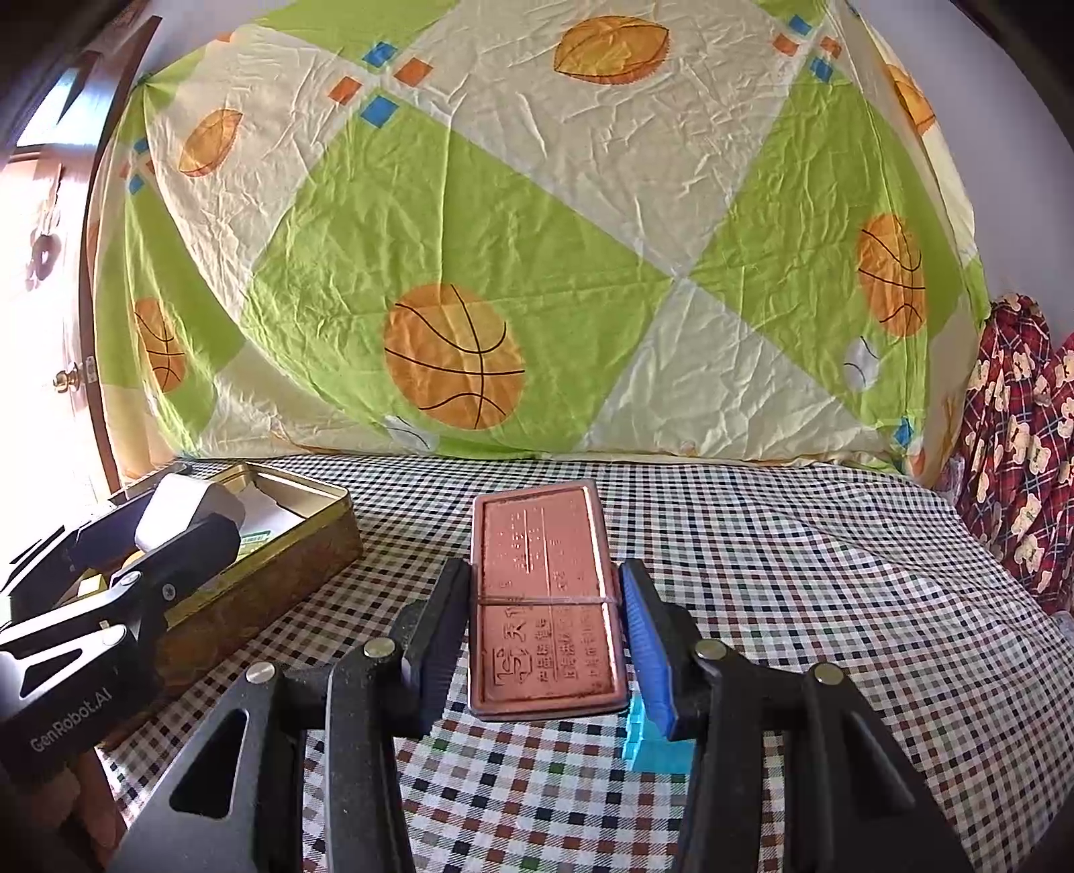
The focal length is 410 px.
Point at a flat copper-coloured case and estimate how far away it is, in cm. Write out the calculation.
Location: (543, 591)
Opposite edges: (473, 605), (620, 596)
Apparent size = √((620 - 473)² + (605 - 596)²) = 147 px
Physical size ≈ 4.1 cm
Depth = focal length · physical size / apparent size = 410 · 4.1 / 147 = 11.4 cm
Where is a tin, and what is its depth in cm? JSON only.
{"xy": [282, 585], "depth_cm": 22.9}
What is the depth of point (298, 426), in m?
0.485
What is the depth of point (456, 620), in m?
0.099
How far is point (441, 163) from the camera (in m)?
0.340
